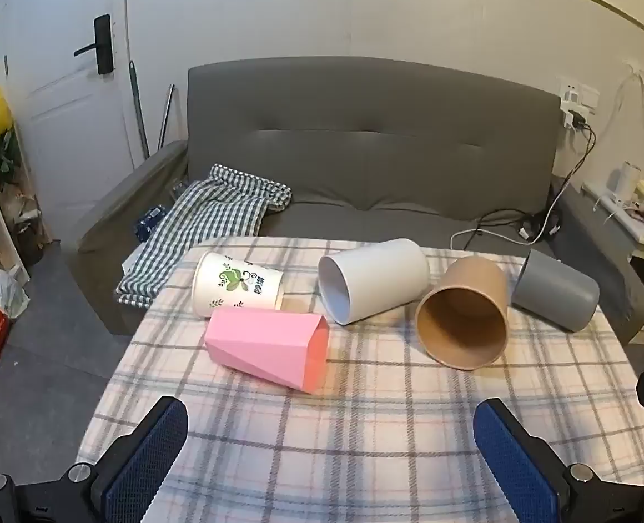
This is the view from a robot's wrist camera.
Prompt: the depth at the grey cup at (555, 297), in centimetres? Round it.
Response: About 32 centimetres from the camera.

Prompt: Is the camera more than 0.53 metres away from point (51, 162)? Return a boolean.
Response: True

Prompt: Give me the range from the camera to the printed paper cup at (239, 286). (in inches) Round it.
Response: That's 12 inches.

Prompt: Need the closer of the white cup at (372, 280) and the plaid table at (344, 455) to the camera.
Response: The plaid table is closest.

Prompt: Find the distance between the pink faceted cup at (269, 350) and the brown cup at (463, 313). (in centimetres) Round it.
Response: Just about 22 centimetres.

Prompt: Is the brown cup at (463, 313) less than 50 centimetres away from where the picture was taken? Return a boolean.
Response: True

